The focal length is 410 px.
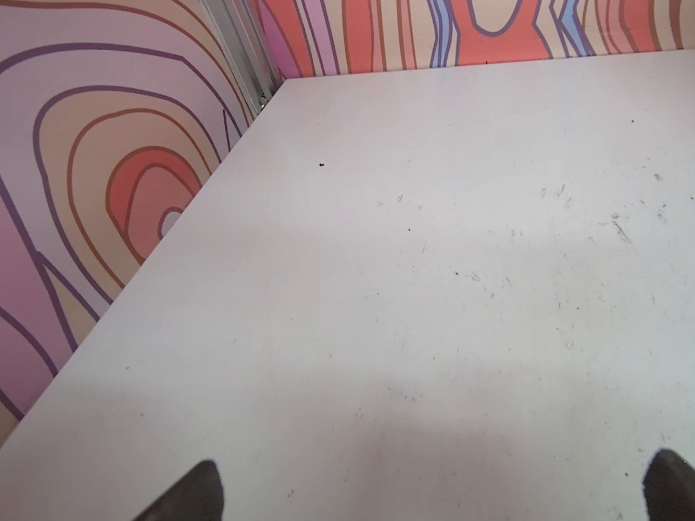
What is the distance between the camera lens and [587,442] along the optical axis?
15.0 centimetres

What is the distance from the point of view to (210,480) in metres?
0.098

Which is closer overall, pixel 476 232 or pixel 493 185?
pixel 476 232

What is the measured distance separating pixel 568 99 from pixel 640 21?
129 millimetres

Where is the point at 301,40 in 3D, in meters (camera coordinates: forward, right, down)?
(0.465, -0.047, -0.229)

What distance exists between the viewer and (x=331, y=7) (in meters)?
0.428

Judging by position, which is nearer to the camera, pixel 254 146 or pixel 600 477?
pixel 600 477

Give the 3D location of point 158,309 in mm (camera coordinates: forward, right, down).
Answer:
(277, -113, 28)

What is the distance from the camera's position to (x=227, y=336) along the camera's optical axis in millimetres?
245

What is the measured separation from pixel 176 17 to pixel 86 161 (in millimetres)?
159

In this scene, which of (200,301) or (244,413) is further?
(200,301)

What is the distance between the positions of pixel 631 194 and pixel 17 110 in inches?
15.60

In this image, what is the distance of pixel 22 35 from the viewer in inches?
12.05

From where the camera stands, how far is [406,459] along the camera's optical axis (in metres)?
0.170

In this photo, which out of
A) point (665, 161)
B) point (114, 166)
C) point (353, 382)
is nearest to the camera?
point (353, 382)

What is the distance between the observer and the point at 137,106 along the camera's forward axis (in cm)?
38.2

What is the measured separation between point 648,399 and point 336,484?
0.134 metres

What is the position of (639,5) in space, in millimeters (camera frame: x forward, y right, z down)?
(323, 263, -217)

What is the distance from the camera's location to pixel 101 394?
0.803ft

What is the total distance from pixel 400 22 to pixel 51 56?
0.289 meters

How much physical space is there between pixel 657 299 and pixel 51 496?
0.298 m

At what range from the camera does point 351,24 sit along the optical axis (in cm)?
43.1

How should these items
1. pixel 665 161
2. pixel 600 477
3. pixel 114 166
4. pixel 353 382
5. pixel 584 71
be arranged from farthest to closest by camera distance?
pixel 114 166, pixel 584 71, pixel 665 161, pixel 353 382, pixel 600 477
